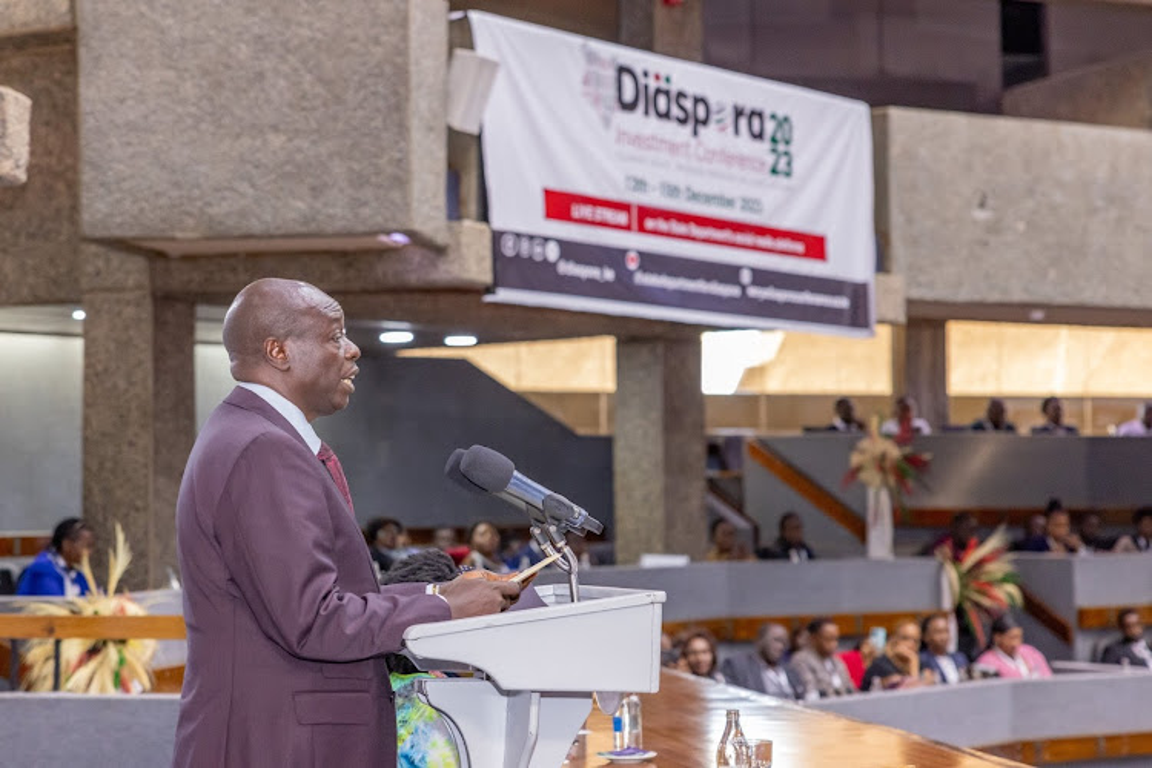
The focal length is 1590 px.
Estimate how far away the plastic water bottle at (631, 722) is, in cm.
399.8
